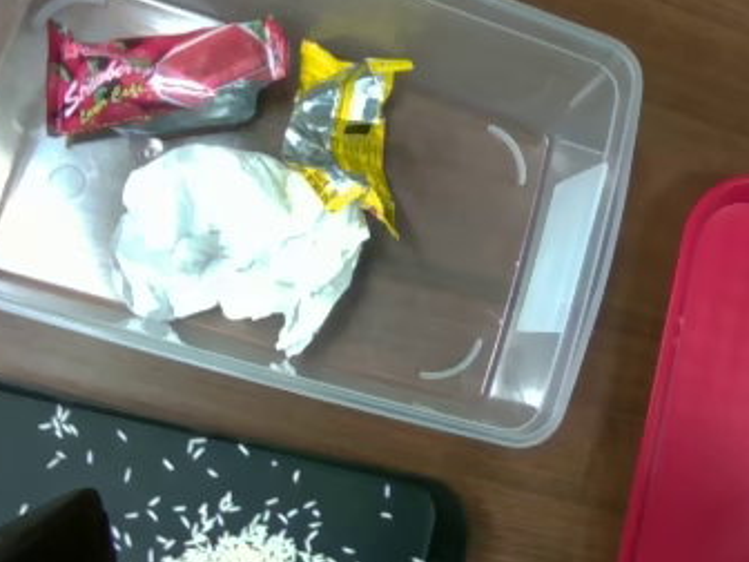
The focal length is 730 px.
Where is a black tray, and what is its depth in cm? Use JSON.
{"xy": [400, 514], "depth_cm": 37.3}
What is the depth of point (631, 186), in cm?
42.4
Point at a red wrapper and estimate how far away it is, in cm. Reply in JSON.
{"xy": [166, 76], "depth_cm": 34.7}
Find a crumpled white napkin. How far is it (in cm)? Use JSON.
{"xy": [235, 239], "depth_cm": 35.2}
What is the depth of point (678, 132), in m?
0.43
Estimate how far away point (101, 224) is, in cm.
36.8
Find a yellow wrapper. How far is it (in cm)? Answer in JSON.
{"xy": [348, 130], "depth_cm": 35.4}
